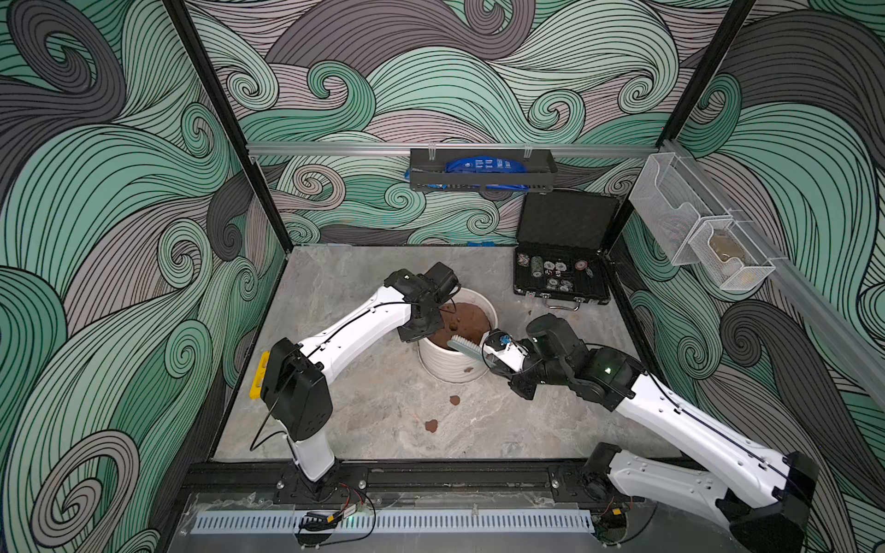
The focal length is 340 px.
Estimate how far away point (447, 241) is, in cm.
127.0
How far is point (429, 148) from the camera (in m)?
0.943
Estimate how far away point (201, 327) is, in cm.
81.4
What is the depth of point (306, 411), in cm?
44.1
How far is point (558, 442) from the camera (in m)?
0.813
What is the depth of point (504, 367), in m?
0.649
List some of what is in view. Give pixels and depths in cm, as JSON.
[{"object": "open black tool case", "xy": [560, 261], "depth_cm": 117.7}, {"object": "blue item in tray", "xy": [495, 164], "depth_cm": 94.0}, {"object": "black base rail", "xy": [508, 482], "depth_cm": 75.9}, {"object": "white slotted cable duct", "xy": [203, 520], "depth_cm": 70.6}]
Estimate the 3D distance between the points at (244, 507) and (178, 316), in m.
0.436
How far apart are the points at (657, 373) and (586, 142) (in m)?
0.703
